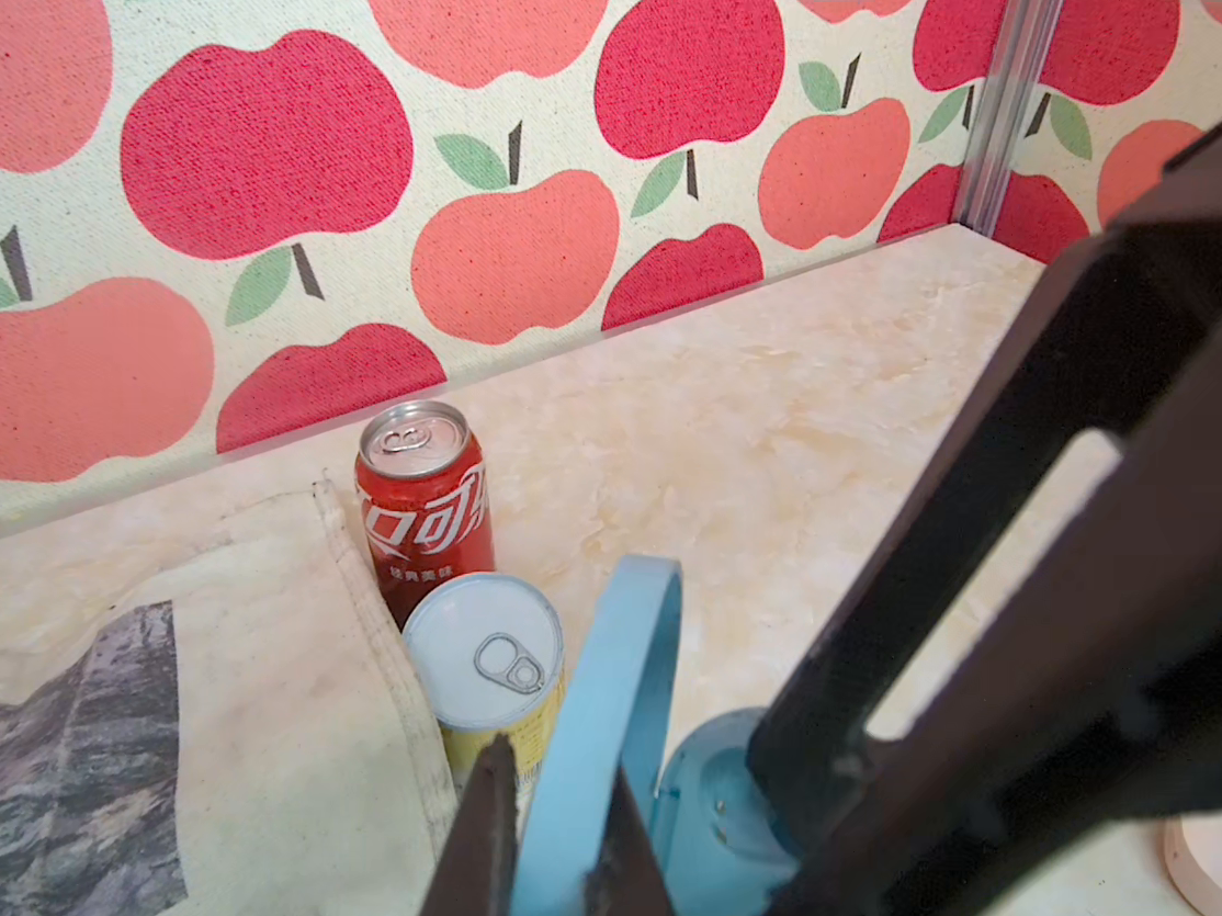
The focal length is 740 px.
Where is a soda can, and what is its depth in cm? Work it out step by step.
Location: (417, 460)
Edge pixels: (363, 523), (486, 500)
Size in pixels = √((486 - 363)² + (523 - 500)²) = 125 px
Physical size ≈ 6.0 cm
Depth = focal length × physical size / size in pixels = 740 × 6.0 / 125 = 35.5 cm
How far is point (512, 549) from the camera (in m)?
0.454
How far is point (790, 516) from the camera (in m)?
0.467
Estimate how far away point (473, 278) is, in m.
0.602
